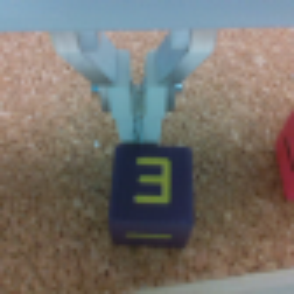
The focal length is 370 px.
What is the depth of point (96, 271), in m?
0.168
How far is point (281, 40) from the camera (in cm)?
24.2
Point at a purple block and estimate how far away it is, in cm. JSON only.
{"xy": [152, 204], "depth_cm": 14.6}
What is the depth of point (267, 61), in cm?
23.2
